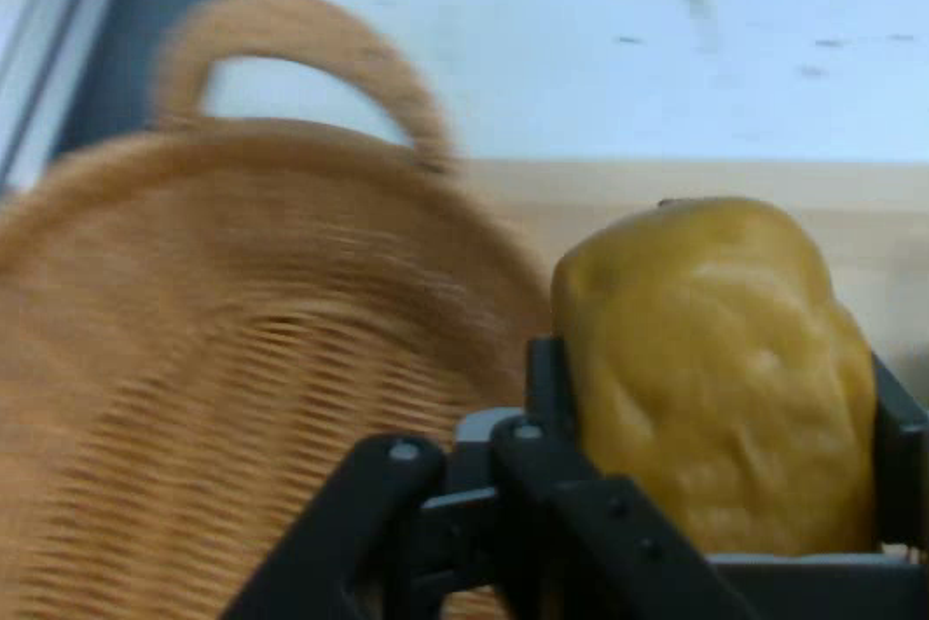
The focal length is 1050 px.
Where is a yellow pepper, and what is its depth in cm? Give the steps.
Position in the image: (713, 367)
Edges: (571, 376), (873, 376)
Size in pixels = 873 - 571 = 302 px
Real size ~ 4.3 cm
Distance = focal length * real size / size in pixels = 1050 * 4.3 / 302 = 15.0 cm
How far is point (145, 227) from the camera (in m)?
0.390
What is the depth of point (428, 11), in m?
0.492
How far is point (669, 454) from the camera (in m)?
0.144
